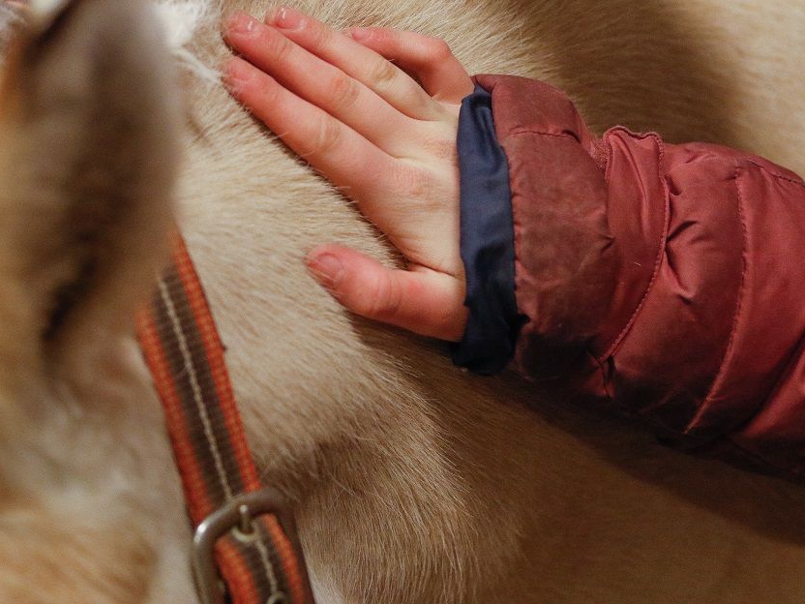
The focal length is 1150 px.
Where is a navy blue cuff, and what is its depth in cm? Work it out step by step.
Pixel: (485, 239)
Edge pixels: (477, 86), (489, 375)
Apparent span = √((489 - 477)² + (375 - 86)²) = 289 px
True span ≈ 10.0 cm
Depth = focal length · true span / apparent span = 1150 · 10.0 / 289 = 39.8 cm
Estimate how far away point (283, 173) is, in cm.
41.5
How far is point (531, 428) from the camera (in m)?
0.45
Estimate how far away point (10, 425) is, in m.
0.32
